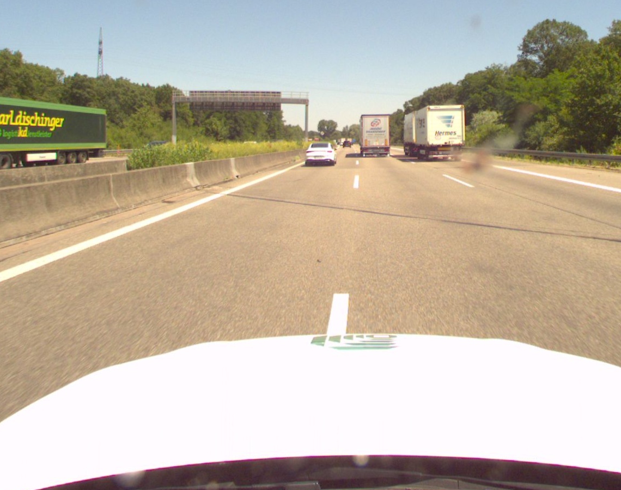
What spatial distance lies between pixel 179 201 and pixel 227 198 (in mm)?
1221

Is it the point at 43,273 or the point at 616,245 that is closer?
the point at 43,273

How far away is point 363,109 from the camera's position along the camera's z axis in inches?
1788

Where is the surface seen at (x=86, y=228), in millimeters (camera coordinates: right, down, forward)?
(-3897, -345, 9660)

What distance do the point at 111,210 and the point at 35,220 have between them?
240cm

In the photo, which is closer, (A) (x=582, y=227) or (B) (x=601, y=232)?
(B) (x=601, y=232)

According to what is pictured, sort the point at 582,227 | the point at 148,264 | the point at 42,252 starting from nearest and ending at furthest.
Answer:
the point at 148,264, the point at 42,252, the point at 582,227

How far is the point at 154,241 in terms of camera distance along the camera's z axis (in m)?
8.39

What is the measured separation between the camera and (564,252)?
671 cm

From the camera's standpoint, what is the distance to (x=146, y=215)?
36.6ft

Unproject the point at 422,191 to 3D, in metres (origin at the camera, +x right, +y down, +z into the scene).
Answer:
(3.18, -1.50, 14.83)

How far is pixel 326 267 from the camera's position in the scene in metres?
6.43

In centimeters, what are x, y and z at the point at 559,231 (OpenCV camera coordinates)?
(392, -21, 822)

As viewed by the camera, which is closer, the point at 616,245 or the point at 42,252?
the point at 616,245

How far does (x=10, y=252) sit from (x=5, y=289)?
7.12 ft

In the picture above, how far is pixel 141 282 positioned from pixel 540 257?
15.4 ft

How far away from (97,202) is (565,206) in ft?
32.5

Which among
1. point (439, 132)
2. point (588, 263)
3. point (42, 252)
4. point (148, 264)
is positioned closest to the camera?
point (588, 263)

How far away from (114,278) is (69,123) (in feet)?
108

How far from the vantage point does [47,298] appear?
547cm

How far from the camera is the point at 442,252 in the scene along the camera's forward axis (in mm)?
7076

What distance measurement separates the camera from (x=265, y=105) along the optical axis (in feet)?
245

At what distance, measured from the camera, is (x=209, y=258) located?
7048mm
